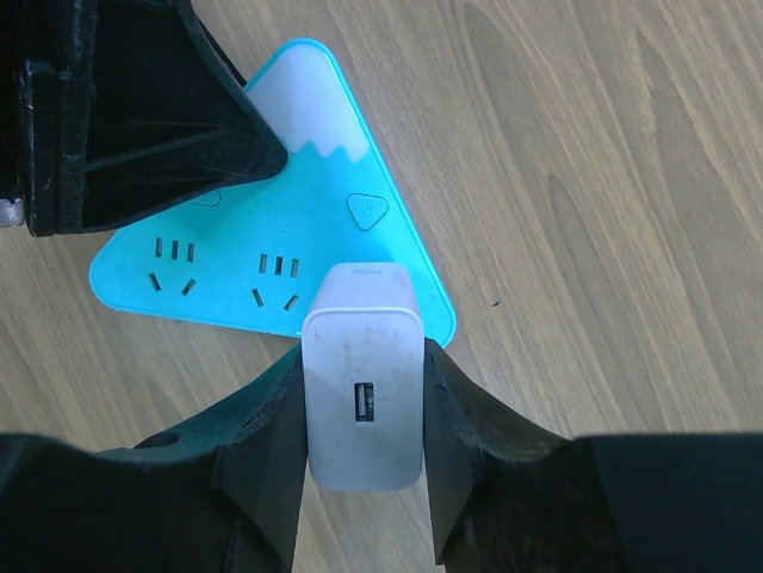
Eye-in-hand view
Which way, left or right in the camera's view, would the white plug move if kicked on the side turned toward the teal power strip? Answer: right
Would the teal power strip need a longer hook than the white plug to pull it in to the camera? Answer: yes
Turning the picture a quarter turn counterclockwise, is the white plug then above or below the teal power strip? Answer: above
